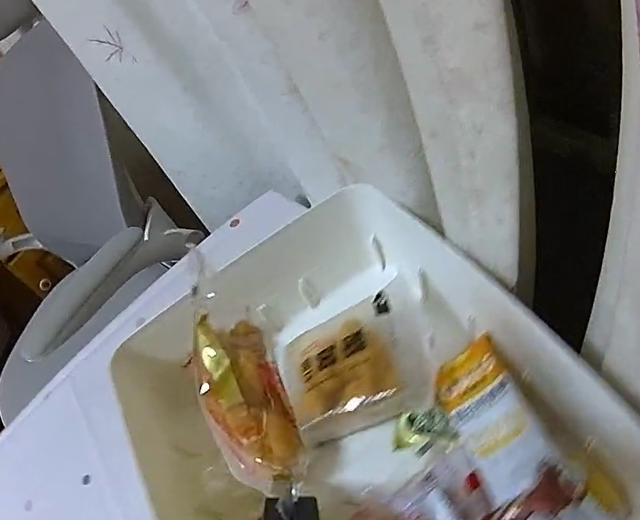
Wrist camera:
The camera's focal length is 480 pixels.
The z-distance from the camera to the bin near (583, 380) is 8.4 in.
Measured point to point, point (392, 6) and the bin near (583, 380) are 7.8 in apart.
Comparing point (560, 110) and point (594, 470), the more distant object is point (560, 110).
